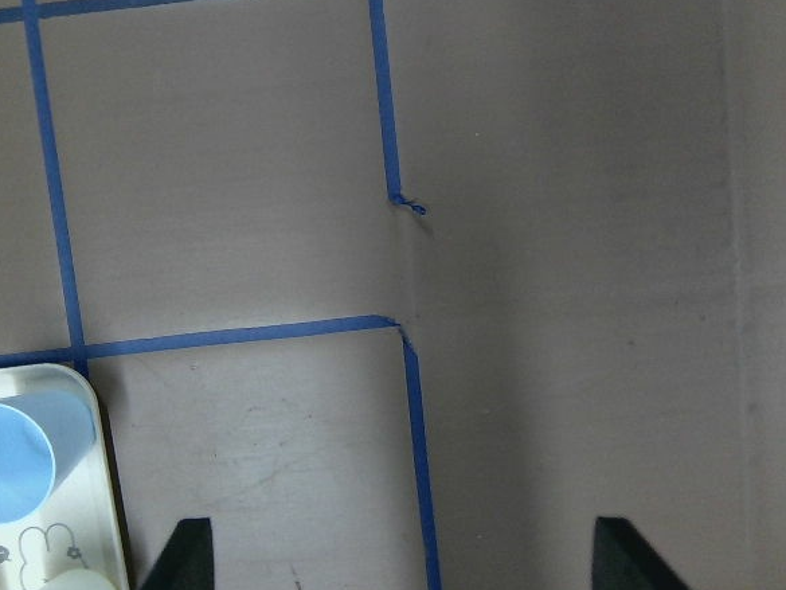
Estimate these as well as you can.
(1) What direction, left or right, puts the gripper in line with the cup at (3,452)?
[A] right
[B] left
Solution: B
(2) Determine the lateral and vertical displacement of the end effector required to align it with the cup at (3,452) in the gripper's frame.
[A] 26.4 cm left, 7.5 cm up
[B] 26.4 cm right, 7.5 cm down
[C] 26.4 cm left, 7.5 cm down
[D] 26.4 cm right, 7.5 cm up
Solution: C
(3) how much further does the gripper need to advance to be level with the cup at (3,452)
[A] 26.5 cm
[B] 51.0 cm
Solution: A
